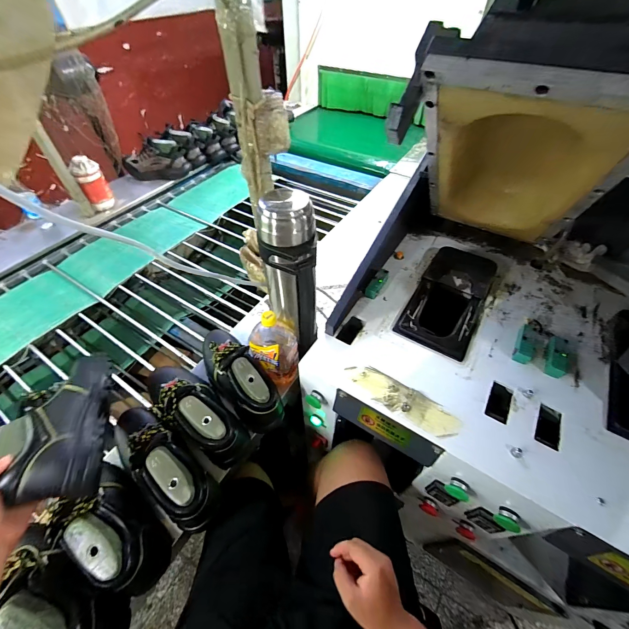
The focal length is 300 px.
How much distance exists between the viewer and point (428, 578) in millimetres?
1077

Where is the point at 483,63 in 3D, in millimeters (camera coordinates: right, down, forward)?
(196, -291, 350)

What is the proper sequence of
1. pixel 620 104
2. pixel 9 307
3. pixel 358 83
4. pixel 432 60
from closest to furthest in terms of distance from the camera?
1. pixel 620 104
2. pixel 432 60
3. pixel 9 307
4. pixel 358 83

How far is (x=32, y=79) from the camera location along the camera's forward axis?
0.271 meters

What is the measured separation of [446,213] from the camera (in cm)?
80.4

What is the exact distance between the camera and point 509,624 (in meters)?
1.016

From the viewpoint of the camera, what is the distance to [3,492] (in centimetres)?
39.6

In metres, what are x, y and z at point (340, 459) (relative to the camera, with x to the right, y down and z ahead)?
(0.056, 0.320, 0.668)

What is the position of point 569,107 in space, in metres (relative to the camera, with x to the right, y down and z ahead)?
(0.283, -0.230, 0.335)

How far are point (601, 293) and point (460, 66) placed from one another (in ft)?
2.160

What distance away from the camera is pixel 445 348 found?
611 mm

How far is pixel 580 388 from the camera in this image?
1.874ft

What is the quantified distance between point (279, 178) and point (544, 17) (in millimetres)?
1322

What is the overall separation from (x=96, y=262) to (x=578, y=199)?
1.344 meters

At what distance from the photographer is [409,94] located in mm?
410

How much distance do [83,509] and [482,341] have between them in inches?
30.18

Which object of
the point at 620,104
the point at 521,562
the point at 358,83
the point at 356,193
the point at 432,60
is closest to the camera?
the point at 620,104

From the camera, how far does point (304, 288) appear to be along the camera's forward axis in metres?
0.581

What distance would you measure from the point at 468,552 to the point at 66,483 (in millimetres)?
921

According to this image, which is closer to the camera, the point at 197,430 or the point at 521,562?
the point at 197,430

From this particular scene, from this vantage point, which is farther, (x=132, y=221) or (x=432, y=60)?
(x=132, y=221)

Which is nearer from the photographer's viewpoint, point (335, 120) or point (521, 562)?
point (521, 562)

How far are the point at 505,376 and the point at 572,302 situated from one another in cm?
29.4
